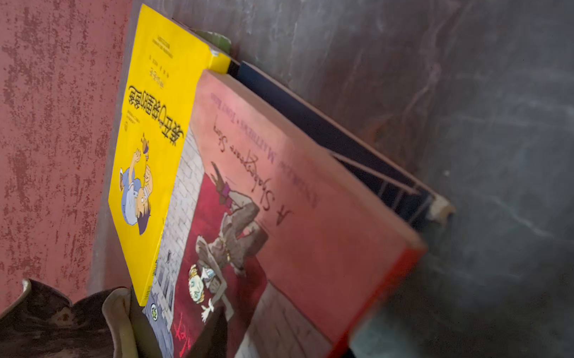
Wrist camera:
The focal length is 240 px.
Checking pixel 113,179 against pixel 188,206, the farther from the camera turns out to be pixel 113,179.
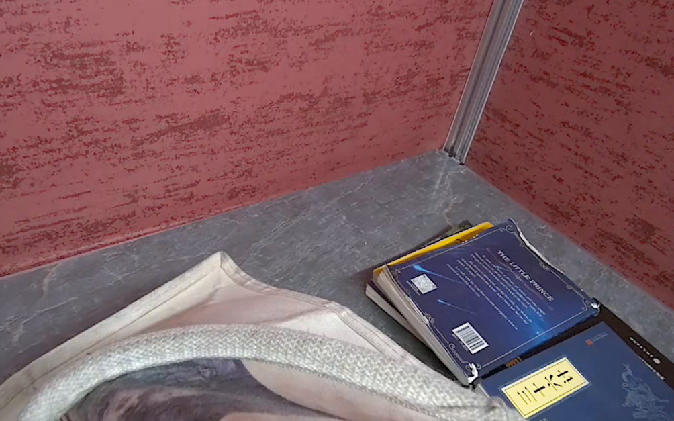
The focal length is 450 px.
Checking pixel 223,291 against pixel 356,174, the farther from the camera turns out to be pixel 356,174.
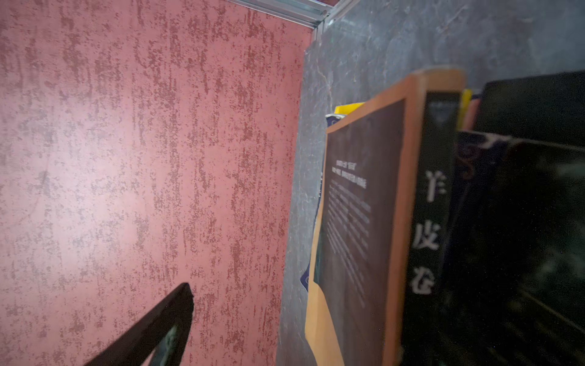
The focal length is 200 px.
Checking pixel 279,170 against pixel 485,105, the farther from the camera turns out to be pixel 279,170.
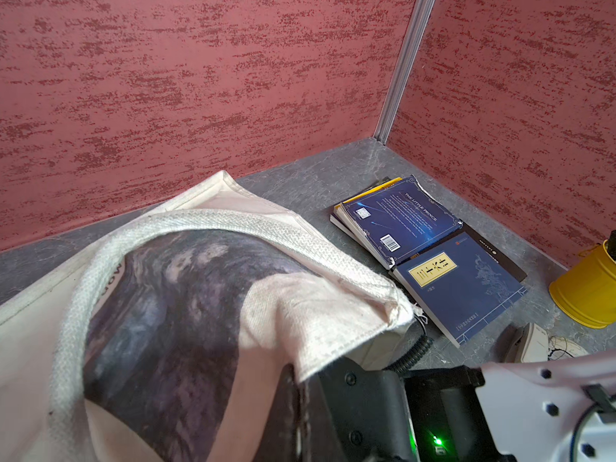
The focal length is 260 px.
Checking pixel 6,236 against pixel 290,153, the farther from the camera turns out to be pixel 290,153.
